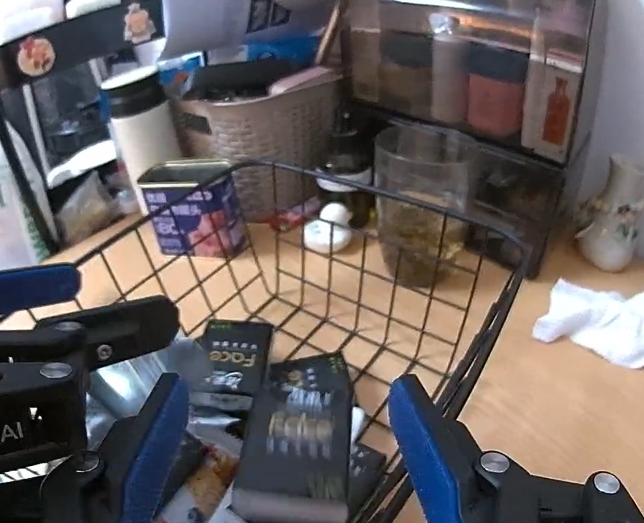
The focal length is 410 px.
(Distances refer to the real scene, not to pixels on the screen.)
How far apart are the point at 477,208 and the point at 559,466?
9.36 inches

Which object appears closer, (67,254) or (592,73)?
(592,73)

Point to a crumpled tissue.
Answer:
[619,328]

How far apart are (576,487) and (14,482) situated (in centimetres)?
12.6

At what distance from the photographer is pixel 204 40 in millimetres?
370

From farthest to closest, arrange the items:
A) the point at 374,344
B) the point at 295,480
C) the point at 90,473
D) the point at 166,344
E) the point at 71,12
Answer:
the point at 71,12
the point at 374,344
the point at 295,480
the point at 166,344
the point at 90,473

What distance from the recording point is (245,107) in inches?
13.96

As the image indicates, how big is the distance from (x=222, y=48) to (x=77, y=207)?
0.317 metres

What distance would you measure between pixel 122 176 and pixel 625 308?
70.6cm

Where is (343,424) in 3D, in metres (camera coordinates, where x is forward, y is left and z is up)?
(0.202, -0.012, -0.085)

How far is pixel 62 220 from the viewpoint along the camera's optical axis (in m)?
0.514

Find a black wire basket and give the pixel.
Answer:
(499,308)

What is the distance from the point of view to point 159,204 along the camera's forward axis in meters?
0.365

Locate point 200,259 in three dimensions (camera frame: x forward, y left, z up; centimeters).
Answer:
(39.9, 12.1, 0.2)

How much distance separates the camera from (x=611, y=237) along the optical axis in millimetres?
338

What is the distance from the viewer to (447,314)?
32.7 cm

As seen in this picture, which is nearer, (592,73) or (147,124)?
(592,73)

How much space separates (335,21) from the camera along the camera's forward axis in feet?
1.323

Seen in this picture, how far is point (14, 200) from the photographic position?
0.402 meters
